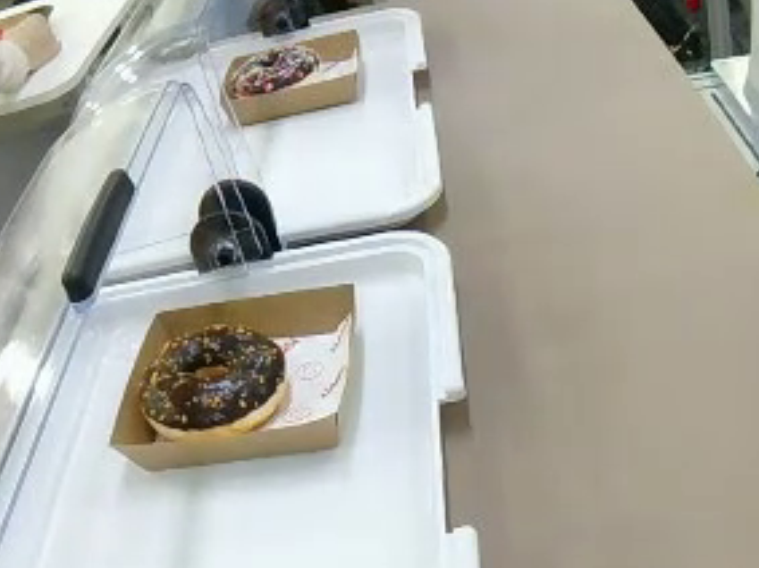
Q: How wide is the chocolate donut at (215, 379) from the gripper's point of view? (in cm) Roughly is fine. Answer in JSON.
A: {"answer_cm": 9}
